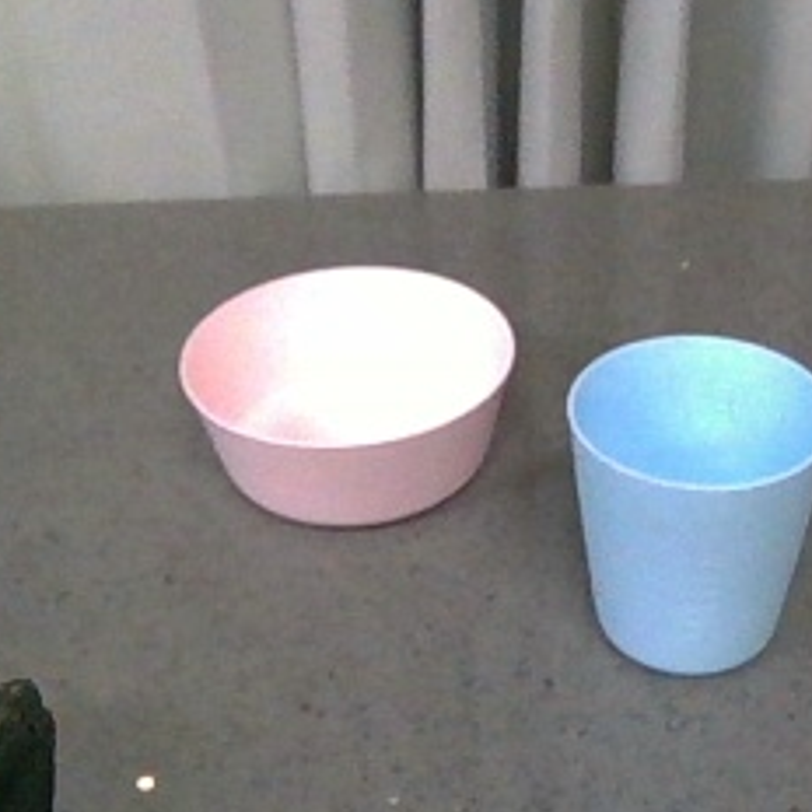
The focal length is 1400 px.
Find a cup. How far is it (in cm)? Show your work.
Pixel: (705, 435)
Opposite edges: (701, 337), (701, 673)
Apparent size = 673 - 337 = 336 px
Actual size ≈ 10.4 cm
Distance from the camera = focal length × actual size / apparent size = 1400 × 10.4 / 336 = 43.3 cm
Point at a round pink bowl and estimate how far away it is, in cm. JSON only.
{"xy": [348, 386], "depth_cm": 56.0}
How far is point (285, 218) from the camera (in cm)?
70.9
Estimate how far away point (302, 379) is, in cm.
55.6
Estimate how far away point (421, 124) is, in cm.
73.1
